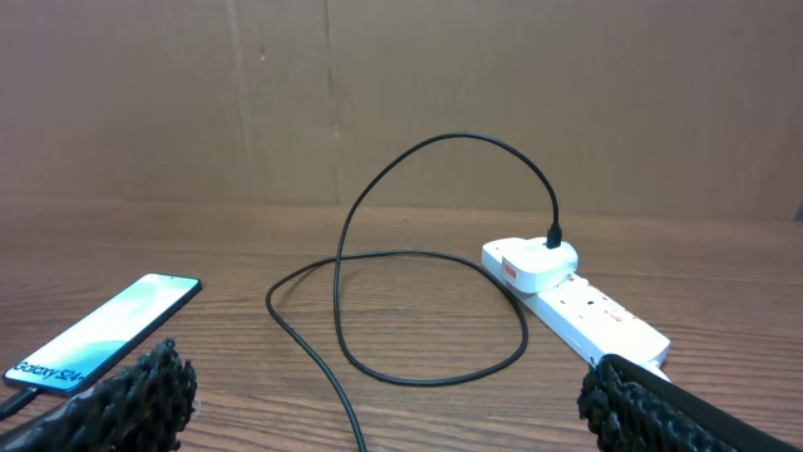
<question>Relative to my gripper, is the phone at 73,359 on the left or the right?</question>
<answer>Left</answer>
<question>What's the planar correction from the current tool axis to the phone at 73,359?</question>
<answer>27.8 centimetres to the left, then 17.7 centimetres down</answer>
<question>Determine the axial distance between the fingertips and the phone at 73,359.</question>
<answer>19.1 centimetres</answer>
